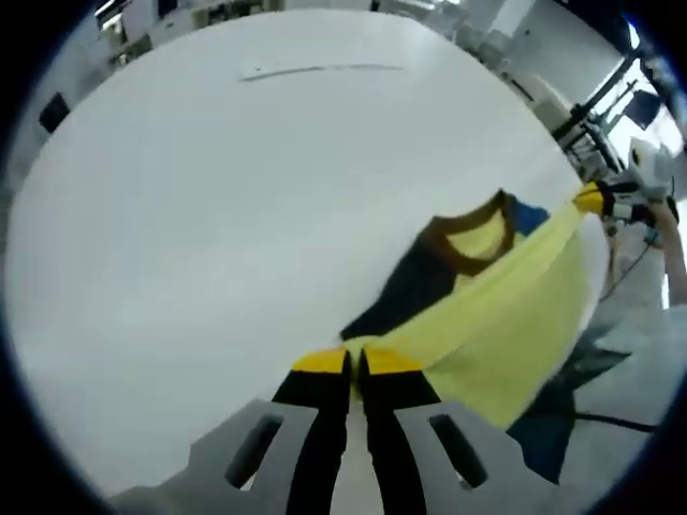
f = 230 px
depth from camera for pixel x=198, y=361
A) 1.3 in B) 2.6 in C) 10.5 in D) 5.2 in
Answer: D)
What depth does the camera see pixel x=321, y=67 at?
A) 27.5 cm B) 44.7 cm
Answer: A)
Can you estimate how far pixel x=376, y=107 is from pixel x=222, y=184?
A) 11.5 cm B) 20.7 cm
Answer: B)
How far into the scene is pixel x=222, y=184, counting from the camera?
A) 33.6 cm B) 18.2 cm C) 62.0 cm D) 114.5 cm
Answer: B)
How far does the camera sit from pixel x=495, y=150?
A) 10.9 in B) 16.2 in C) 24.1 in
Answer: A)
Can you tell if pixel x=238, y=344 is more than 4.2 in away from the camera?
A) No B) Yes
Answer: B)
